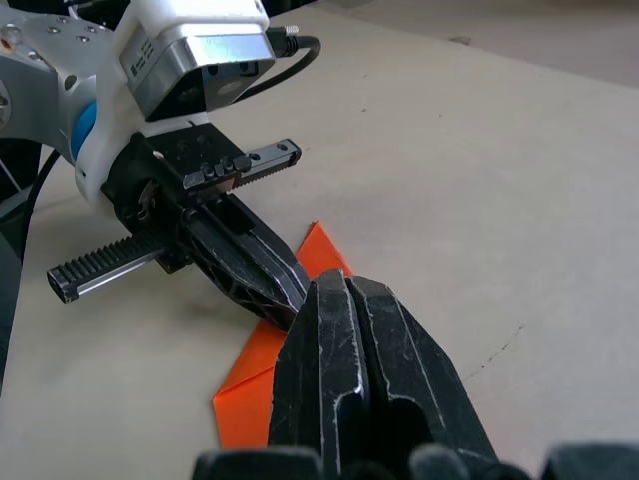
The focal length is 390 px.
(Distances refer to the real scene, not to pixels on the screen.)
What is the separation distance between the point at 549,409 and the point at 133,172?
17.7 centimetres

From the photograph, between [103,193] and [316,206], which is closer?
[103,193]

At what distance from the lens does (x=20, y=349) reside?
185mm

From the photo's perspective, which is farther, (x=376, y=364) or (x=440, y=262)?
(x=440, y=262)

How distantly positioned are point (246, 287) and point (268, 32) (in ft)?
0.373

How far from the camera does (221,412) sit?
0.144 meters

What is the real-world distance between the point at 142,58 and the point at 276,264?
9.0 centimetres

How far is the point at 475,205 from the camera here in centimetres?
20.7

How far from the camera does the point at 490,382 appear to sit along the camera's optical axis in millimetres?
136

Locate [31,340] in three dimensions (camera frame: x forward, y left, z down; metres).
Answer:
(0.189, 0.141, 0.050)

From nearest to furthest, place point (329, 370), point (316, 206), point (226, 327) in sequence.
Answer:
1. point (329, 370)
2. point (226, 327)
3. point (316, 206)

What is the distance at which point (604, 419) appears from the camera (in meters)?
0.124

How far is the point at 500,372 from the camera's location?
0.455ft

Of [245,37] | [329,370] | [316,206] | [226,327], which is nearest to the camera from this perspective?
[329,370]

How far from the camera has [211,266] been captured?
0.160 m

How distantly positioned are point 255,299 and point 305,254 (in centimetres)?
4.9

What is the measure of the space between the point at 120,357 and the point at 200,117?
114mm

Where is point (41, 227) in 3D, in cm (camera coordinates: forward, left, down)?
(27.3, 19.7, -0.7)

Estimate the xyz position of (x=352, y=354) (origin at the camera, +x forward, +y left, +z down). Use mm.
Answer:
(64, -6, 19)

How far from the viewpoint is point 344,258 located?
19.4 centimetres

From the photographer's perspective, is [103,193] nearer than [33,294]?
Yes

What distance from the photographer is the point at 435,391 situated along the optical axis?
0.197ft

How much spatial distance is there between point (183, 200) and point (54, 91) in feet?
0.304
